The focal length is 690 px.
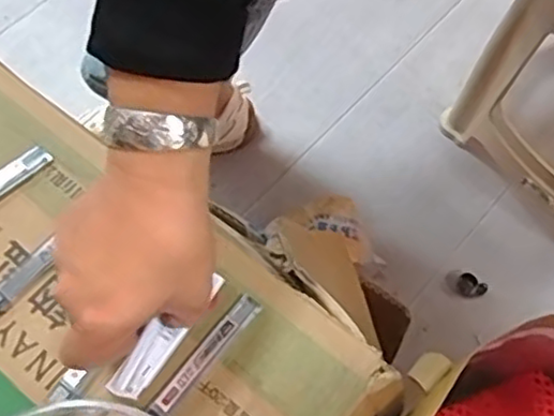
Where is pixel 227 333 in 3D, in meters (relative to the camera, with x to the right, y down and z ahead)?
(-0.029, 0.077, 0.445)

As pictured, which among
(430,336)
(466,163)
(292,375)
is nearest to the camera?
(292,375)

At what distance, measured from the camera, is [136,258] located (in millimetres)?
359

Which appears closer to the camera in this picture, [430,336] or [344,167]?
[430,336]

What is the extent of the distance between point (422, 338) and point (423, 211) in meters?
0.145

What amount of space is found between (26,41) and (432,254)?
1.937ft

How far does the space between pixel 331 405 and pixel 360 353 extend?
0.116 ft

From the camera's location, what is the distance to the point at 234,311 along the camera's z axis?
0.448m

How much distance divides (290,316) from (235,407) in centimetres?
6.2

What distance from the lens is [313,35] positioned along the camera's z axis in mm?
862

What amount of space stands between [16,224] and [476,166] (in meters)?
0.510

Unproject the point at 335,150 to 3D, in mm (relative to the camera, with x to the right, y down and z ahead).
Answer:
(72, -70, 825)

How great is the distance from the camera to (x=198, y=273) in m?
0.366

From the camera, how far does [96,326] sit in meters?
0.366

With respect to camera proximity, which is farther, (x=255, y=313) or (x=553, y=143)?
(x=553, y=143)

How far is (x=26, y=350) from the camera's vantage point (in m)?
0.461

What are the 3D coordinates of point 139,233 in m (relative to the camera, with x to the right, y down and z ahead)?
(-0.067, 0.011, 0.358)

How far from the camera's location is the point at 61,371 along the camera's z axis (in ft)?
1.480

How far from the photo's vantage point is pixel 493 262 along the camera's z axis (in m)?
0.737

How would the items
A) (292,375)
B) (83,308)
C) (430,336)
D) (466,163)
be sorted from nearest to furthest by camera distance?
(83,308) < (292,375) < (430,336) < (466,163)

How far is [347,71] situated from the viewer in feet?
2.801

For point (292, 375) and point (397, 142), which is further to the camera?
point (397, 142)

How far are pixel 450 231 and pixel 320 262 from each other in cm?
25.7
